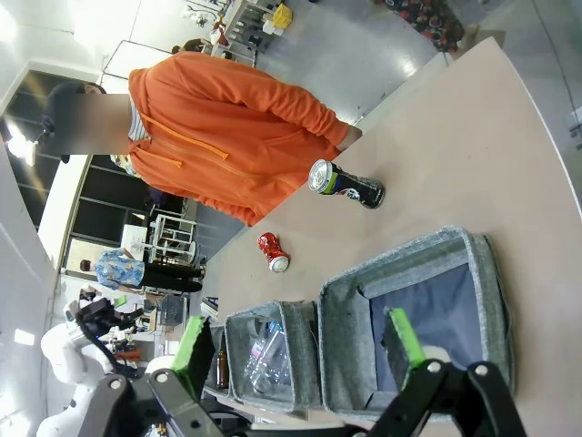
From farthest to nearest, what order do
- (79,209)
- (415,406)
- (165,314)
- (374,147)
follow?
(79,209) → (165,314) → (374,147) → (415,406)

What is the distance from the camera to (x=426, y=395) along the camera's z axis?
0.084 m

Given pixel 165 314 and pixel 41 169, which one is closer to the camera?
pixel 165 314

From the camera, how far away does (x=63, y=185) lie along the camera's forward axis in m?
5.052

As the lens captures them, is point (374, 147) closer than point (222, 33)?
Yes

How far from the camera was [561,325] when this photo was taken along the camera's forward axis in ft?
0.862

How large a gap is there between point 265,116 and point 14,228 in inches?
168.86

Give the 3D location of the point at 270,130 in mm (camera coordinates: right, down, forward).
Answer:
(-58, -264, 875)

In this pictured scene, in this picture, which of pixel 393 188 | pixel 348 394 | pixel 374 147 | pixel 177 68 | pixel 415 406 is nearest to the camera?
pixel 415 406

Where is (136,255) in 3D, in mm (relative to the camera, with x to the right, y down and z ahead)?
(-2598, 485, 5059)

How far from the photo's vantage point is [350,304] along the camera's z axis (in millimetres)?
550

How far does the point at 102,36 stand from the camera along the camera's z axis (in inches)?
164.56

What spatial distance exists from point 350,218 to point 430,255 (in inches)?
9.52

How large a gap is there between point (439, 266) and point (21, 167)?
644.8 centimetres

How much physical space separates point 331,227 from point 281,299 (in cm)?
24.8

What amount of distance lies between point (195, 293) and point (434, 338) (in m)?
5.112

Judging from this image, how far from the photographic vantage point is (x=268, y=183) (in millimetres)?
968

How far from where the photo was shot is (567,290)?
265mm

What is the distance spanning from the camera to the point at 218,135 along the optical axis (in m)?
0.836

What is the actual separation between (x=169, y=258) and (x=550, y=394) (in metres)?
5.912

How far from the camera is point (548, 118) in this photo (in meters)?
0.973

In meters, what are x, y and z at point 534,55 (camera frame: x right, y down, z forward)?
(1.087, -0.766, 1.017)

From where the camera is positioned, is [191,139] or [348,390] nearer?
[348,390]
